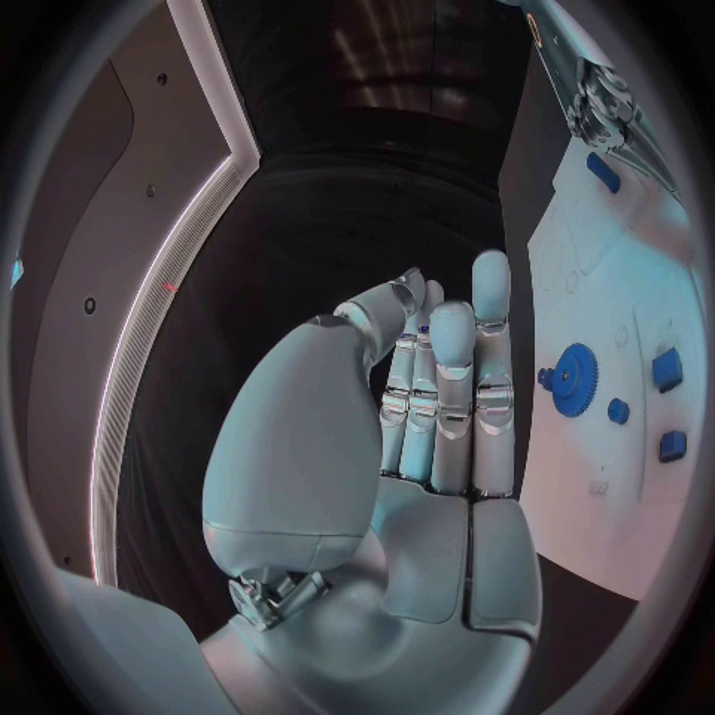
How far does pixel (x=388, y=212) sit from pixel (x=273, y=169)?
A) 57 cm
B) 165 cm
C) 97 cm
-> C) 97 cm
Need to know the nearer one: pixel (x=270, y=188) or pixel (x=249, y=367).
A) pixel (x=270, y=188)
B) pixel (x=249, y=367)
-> B) pixel (x=249, y=367)
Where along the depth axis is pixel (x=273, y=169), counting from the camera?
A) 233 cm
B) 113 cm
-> B) 113 cm
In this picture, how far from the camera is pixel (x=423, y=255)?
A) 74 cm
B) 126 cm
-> A) 74 cm
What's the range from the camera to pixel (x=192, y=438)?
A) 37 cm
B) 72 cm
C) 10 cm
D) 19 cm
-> B) 72 cm
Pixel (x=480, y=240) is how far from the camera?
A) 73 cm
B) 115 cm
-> A) 73 cm
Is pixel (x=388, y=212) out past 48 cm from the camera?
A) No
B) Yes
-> B) Yes
